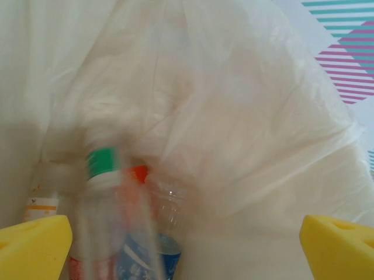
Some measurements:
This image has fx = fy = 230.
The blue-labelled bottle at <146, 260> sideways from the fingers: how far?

Looks like 3.9cm to the left.

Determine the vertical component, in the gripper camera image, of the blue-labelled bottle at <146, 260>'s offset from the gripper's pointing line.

Estimate: 14.3cm down.

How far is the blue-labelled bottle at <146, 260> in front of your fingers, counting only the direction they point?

9.1cm from the fingertips.

